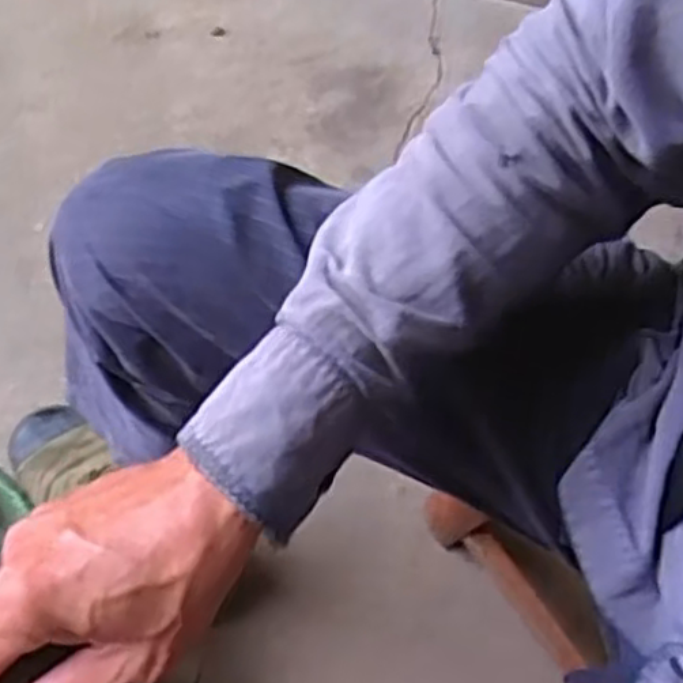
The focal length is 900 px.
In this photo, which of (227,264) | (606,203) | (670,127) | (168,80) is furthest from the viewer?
(168,80)

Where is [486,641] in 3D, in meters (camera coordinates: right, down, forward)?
(0.132, 0.277, 0.898)

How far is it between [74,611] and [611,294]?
0.32 metres

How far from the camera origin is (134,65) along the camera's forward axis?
1.06 m

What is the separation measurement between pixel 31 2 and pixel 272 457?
3.060ft

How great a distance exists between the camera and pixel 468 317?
386 mm

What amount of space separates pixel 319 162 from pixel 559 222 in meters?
0.72

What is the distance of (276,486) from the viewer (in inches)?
14.05

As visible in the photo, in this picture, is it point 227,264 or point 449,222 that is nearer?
point 449,222

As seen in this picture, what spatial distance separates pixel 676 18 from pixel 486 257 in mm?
112

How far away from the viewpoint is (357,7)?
44.38 inches

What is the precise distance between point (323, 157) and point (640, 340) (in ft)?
2.15

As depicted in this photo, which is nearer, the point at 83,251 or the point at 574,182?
the point at 574,182

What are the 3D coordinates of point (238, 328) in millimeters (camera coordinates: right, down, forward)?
(-54, -7, 469)

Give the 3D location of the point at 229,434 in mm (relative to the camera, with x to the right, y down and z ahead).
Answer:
(-45, 36, 360)

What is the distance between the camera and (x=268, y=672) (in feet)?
2.79

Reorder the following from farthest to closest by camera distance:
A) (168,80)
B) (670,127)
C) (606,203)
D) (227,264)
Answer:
(168,80)
(227,264)
(606,203)
(670,127)

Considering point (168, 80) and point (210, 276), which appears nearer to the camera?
point (210, 276)

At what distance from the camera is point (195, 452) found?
36.3cm

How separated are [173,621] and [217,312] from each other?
165 millimetres

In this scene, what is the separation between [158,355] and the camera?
0.48m

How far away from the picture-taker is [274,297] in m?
0.47

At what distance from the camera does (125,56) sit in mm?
1067
